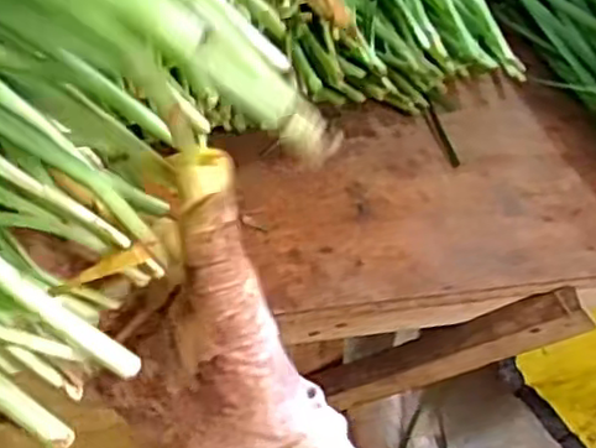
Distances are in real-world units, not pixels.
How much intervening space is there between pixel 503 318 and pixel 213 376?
0.290 meters

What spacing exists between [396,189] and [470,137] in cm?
7.1

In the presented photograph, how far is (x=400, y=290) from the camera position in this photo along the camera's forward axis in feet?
1.596

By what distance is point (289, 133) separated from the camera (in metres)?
0.188

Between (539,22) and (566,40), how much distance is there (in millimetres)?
30

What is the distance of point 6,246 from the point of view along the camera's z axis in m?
0.248

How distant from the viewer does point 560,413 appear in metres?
0.685

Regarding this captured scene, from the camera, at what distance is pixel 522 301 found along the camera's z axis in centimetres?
50.0

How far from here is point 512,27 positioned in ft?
2.062

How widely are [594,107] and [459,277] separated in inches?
6.58

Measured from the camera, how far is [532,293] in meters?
0.493

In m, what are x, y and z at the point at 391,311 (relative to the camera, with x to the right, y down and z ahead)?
(0.057, 0.053, 0.486)

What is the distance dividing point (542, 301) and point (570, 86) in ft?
0.554

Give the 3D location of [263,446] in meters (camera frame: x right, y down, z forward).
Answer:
(-0.011, 0.076, 0.272)

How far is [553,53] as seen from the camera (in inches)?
23.43

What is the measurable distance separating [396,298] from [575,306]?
0.108 metres

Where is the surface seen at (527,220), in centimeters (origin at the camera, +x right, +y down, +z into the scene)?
(14.7, -0.1, 51.7)

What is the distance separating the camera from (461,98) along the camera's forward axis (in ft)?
1.922
